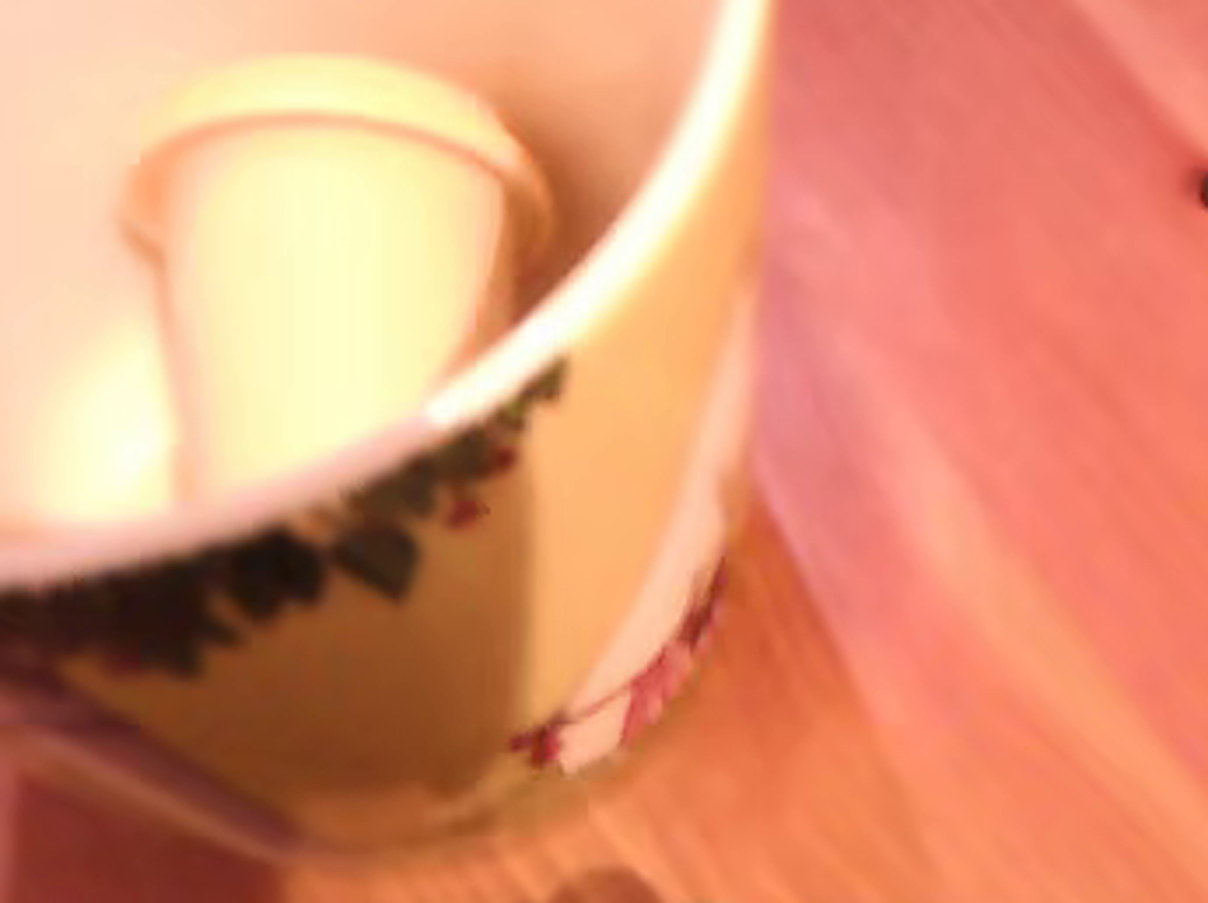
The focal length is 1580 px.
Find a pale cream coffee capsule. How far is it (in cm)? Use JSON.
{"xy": [341, 215], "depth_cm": 13.2}
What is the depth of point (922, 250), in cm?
17.3
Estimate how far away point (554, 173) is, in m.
0.14
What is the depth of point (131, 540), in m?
0.07
